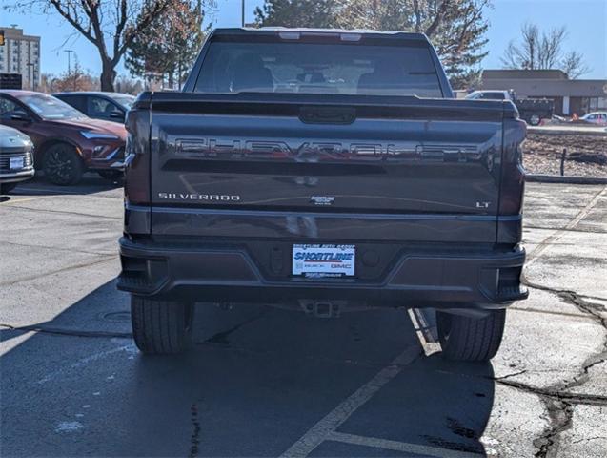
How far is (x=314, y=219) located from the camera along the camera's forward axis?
447 cm

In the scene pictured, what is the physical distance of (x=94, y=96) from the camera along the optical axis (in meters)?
17.6

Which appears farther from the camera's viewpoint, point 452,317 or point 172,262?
point 452,317

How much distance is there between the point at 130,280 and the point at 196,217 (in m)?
0.53

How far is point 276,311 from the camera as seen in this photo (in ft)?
22.3

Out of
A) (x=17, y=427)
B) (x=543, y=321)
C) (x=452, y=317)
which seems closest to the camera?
(x=17, y=427)

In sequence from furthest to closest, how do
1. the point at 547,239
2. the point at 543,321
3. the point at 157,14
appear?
the point at 157,14 → the point at 547,239 → the point at 543,321

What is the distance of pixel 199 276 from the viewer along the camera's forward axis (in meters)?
4.50

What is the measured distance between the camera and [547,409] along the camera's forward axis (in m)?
4.73

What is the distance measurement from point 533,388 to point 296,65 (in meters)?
2.95

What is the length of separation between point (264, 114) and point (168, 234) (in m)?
0.82

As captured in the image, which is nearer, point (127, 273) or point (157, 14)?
point (127, 273)

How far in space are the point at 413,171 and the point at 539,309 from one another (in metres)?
3.10

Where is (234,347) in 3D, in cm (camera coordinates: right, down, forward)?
(-47, 82, 579)

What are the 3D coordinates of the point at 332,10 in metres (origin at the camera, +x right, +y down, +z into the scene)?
(1.29, -9.86, 38.06)

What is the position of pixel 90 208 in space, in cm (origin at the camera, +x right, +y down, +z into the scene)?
(-316, -30, 1245)

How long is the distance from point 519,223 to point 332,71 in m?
2.42

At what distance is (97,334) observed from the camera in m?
6.04

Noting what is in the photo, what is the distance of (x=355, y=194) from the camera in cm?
446

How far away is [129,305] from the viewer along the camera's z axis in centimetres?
691

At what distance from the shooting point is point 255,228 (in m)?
4.47

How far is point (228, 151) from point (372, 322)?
267 cm
